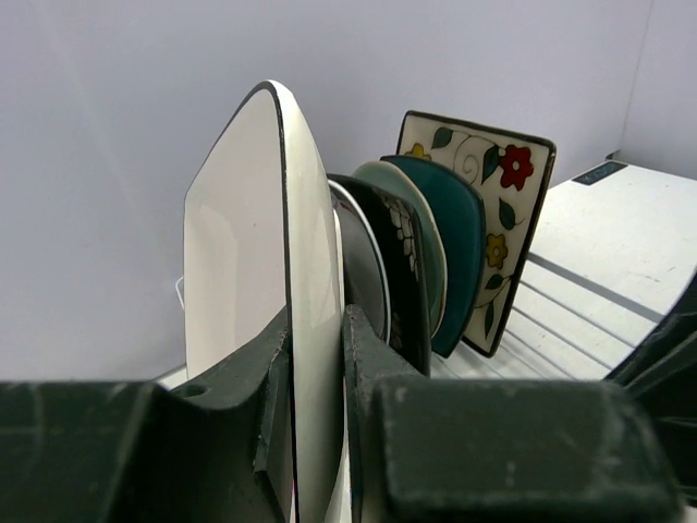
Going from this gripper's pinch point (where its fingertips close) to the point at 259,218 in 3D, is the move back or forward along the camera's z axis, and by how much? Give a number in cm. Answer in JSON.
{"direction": "forward", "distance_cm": 4.5}

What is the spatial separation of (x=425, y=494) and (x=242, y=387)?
0.176 feet

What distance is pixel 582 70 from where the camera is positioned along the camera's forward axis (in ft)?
2.151

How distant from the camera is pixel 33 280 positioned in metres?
0.408

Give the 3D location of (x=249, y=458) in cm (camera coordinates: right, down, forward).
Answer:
(-1.3, 2.7, 6.0)

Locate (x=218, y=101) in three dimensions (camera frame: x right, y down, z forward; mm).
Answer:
(-122, -164, 426)

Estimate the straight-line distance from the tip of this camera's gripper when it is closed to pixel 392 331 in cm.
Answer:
21.3

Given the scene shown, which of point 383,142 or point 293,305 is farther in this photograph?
point 383,142

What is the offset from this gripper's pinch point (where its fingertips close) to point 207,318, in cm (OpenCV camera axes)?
(-7.3, 1.5, 10.4)

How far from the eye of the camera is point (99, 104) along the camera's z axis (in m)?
0.374

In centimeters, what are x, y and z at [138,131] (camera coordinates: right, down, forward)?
(-19.0, -12.7, 40.1)

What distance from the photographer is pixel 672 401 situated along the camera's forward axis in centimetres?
12.6

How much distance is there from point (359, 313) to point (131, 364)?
46.1cm

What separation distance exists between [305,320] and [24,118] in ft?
1.239

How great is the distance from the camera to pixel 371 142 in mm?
540

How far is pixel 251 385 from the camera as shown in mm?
78

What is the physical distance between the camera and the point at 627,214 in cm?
62.0

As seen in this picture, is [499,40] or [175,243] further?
[499,40]

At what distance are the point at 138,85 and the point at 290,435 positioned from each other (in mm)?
388

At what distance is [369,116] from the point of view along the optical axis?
520mm

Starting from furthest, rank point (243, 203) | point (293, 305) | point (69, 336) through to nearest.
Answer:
point (69, 336), point (243, 203), point (293, 305)

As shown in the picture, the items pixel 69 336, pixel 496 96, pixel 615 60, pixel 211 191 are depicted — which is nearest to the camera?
pixel 211 191

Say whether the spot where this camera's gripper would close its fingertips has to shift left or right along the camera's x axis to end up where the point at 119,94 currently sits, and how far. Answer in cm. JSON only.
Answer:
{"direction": "left", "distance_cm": 19.2}

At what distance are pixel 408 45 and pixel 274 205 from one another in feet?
1.344

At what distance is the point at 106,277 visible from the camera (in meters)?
0.446

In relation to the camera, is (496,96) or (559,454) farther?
(496,96)

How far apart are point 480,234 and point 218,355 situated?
23.8 centimetres
